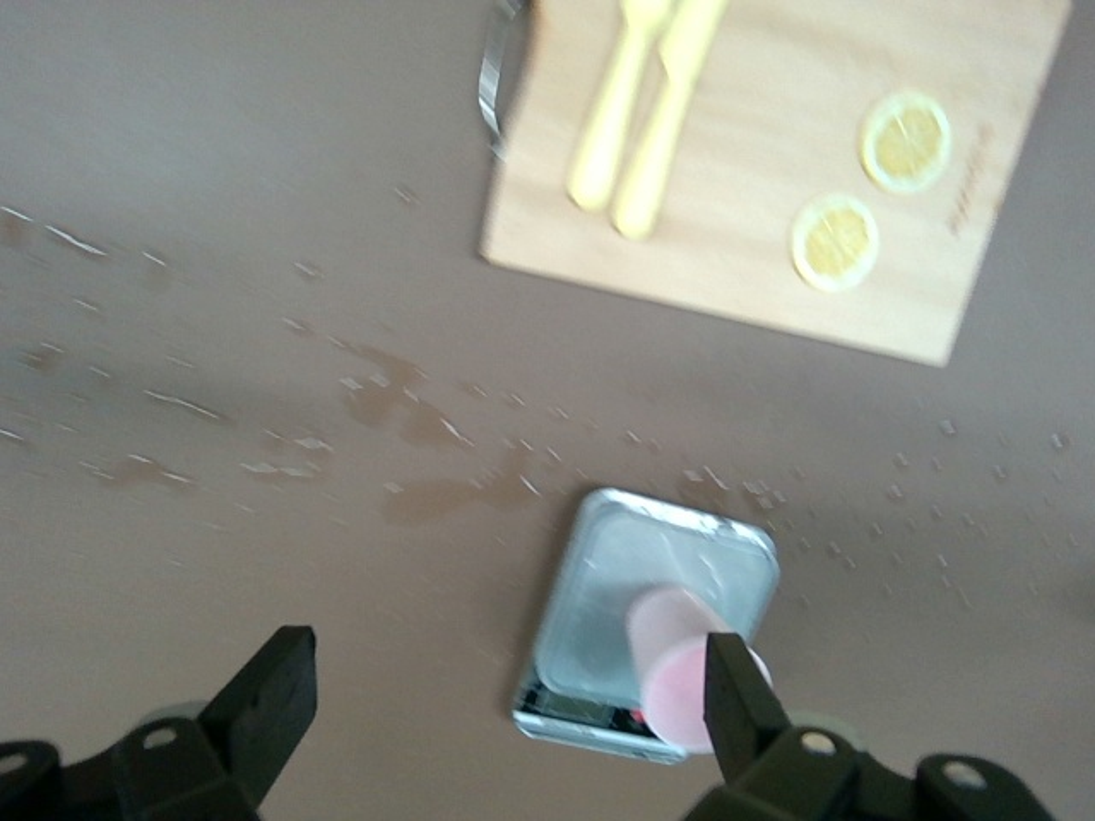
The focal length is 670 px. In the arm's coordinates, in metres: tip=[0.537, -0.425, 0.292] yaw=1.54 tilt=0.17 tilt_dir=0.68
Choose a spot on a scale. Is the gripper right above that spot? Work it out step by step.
Scale: pixel (642, 573)
Where the gripper would land: (486, 414)
Offset right in the picture ~ 0.100 m
Offset up in the picture ~ -0.109 m
Picture right, in the arm's axes = (cos(yaw), sin(yaw)) = (cos(1.54), sin(1.54)) = (0.031, 1.000)
Picture up, in the arm's axes = (-sin(yaw), cos(yaw)) = (-1.000, 0.031)
Move = offset right * picture right + offset up * picture up = 0.100 * (0.031, 1.000) + (-0.109) * (-1.000, 0.031) = (0.112, 0.097) m
Target = tip + move = (0.537, -0.425) + (0.112, 0.097) = (0.649, -0.328) m
Distance to move = sqrt(0.112**2 + 0.097**2) = 0.148 m
Lined up (within 0.02 m)? 0.148 >= 0.02, so no
